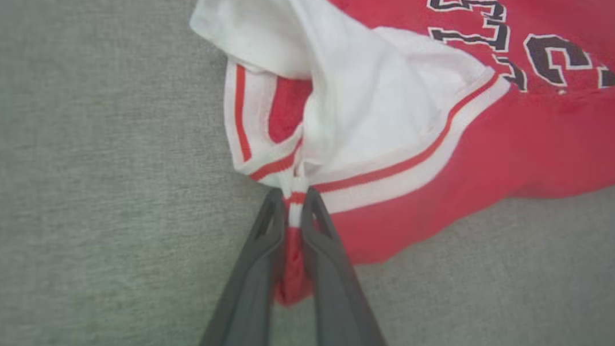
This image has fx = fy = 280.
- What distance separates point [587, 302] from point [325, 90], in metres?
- About 0.188 m.
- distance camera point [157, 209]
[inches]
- About 4.6 in.
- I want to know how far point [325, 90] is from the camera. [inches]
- About 4.0 in.
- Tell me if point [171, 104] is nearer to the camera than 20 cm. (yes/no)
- Yes.
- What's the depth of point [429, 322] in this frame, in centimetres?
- About 12.8 cm.
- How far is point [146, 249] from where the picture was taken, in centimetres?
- About 11.2 cm.
